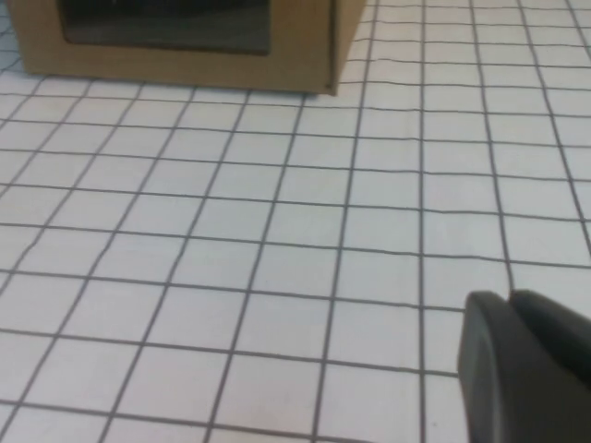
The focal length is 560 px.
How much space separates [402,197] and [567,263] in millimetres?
108

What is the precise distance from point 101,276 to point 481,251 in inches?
9.04

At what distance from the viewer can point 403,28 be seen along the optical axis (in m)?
0.57

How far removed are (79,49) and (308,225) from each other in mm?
278

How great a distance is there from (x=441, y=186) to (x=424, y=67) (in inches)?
6.73

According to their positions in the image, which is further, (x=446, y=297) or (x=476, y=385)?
(x=446, y=297)

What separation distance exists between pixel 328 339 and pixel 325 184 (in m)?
0.13

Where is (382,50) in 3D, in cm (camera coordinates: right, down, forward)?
(9.1, -17.1, 53.8)

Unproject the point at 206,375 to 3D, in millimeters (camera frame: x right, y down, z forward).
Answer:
(-41, 75, 283)

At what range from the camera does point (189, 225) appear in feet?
1.20

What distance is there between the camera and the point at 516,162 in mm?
404

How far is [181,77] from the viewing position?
1.611ft

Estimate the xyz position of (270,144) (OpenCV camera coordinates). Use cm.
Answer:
(-1.4, -6.5, 43.1)

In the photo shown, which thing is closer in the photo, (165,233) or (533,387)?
(533,387)

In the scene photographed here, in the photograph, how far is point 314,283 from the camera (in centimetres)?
32.5

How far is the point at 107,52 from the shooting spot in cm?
48.5

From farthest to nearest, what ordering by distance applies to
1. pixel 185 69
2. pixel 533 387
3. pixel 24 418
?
1. pixel 185 69
2. pixel 24 418
3. pixel 533 387

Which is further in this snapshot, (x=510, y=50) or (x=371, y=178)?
(x=510, y=50)

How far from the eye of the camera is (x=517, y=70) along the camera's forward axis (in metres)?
0.50

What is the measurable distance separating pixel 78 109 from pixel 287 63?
0.18 m

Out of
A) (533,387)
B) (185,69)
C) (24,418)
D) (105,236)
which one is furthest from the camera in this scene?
(185,69)

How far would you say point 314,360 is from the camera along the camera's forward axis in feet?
0.94

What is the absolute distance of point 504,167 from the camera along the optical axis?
1.316 ft
